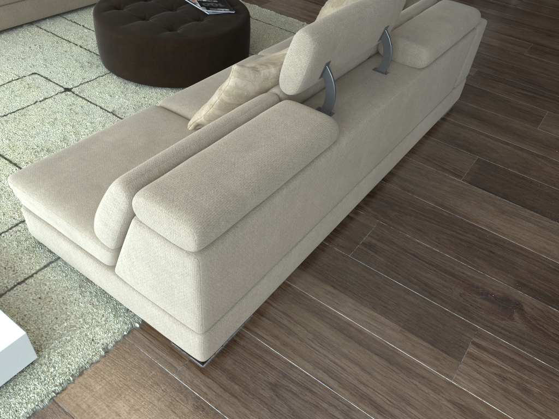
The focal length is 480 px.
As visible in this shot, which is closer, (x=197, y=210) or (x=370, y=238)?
(x=197, y=210)

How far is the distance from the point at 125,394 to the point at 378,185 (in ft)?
5.25

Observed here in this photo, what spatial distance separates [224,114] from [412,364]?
122 cm

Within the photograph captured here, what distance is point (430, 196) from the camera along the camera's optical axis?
255 cm

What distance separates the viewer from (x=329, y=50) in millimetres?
1763

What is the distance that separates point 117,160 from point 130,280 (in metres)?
0.54

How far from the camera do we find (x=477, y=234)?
236 centimetres

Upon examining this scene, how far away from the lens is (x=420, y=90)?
237cm

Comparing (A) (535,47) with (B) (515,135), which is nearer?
(B) (515,135)

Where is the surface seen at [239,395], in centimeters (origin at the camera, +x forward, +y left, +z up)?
(165, 14, -64)

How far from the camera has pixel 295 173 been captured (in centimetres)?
158

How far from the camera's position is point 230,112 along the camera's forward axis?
1.72 meters

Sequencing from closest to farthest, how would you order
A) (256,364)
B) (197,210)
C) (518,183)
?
1. (197,210)
2. (256,364)
3. (518,183)

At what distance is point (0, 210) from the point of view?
7.21 ft

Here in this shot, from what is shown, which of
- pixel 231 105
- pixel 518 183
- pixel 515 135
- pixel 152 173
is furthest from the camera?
pixel 515 135

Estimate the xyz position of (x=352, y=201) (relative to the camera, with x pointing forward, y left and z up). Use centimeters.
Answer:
(226, -34, 4)

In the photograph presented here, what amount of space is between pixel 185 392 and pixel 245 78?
3.73ft

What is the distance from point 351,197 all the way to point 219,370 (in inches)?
38.2

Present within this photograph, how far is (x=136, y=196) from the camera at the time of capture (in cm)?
136

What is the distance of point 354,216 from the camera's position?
2385mm

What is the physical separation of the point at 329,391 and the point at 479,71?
3.01 metres

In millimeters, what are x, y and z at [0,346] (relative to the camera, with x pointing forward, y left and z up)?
(1519, 875, -429)

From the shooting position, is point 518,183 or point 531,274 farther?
point 518,183
